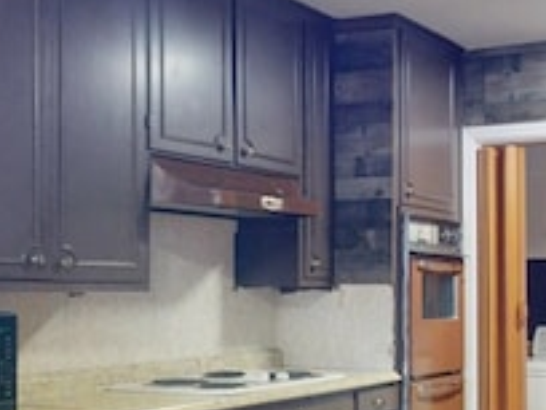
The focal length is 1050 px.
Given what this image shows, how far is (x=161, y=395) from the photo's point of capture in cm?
334

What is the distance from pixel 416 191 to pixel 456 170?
0.39 meters

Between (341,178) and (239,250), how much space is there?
0.50 m

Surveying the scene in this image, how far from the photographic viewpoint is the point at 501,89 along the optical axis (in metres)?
4.57

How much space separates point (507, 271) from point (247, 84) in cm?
164

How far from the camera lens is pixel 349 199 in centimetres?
425

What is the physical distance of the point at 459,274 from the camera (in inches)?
180

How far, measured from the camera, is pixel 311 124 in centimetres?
416

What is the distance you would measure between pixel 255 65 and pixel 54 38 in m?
0.95

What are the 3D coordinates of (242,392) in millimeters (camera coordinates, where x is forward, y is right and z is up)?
(3322, -93, -586)

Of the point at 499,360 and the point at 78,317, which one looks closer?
the point at 78,317

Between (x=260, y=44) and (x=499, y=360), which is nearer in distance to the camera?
(x=260, y=44)

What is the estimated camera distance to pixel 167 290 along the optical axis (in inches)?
155

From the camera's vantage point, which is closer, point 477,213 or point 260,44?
point 260,44

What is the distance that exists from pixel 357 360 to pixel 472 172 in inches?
40.5

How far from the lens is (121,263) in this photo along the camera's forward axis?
3275 mm

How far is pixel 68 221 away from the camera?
3.10m

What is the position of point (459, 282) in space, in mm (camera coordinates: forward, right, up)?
(4576, 817, -340)

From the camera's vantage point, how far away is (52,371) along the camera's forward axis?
345cm

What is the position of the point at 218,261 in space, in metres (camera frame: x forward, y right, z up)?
(4.18, -0.20, -0.22)

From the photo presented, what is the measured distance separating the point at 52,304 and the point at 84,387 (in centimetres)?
29
